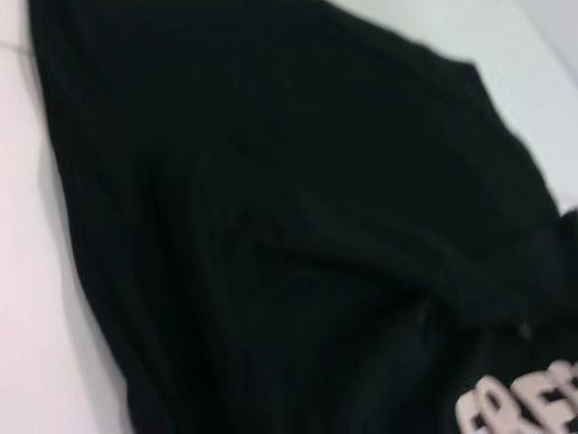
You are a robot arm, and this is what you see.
What is the depth value of the spot at (93,314), in centimeters?
Its depth is about 23.4 centimeters.
What is the depth value of the spot at (61,222), in centimeters?
Its depth is about 25.0 centimeters.
What is the depth value of the spot at (253,139), in centimeters?
Its depth is about 36.7 centimeters.
What is the depth value of the spot at (170,29), in centimeters?
Its depth is about 37.8 centimeters.
